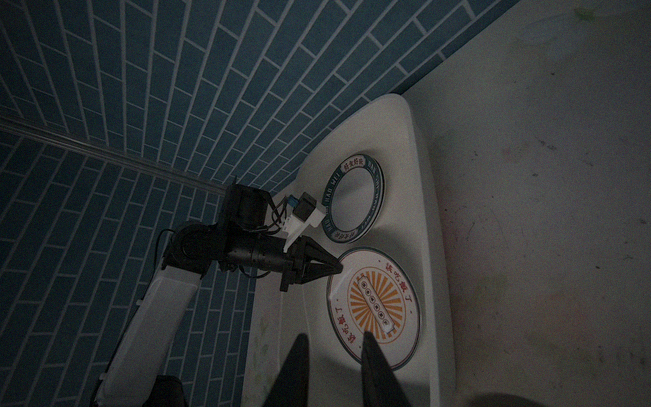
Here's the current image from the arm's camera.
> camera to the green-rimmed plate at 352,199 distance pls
Close to 487 millimetres.
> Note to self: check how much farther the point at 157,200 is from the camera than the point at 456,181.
The gap is 410 millimetres.
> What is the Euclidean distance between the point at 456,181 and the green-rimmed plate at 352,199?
Around 202 millimetres, point to point.
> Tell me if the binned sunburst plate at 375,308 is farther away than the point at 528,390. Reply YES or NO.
YES.
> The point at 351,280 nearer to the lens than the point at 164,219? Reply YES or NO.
YES.
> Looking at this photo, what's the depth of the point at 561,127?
Estimated at 264 millimetres.
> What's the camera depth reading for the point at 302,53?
The camera is 432 millimetres from the point at 302,53.
